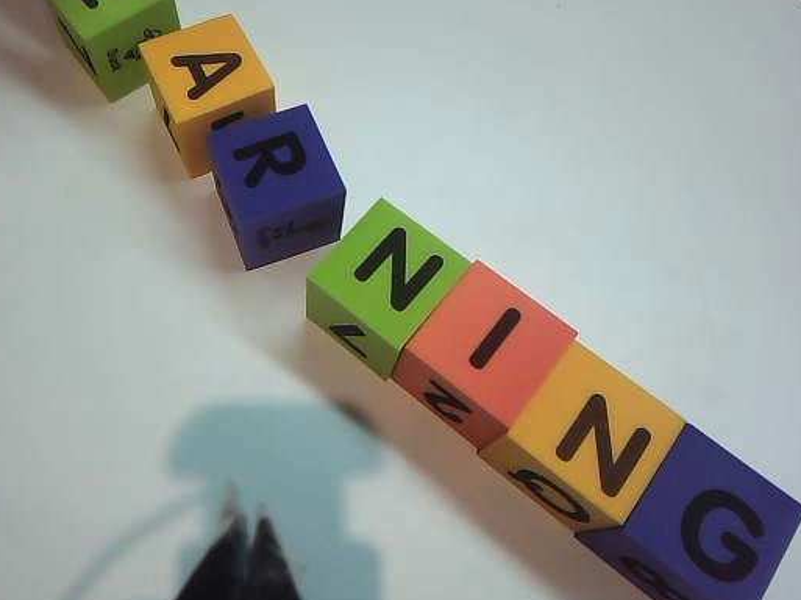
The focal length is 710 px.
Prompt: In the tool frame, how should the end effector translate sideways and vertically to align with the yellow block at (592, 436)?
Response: 112 mm right, 119 mm down

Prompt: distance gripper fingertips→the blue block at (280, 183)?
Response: 230 mm

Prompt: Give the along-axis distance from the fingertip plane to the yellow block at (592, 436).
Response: 137 mm

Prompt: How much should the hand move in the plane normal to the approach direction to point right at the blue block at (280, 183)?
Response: 11 mm left, 54 mm down

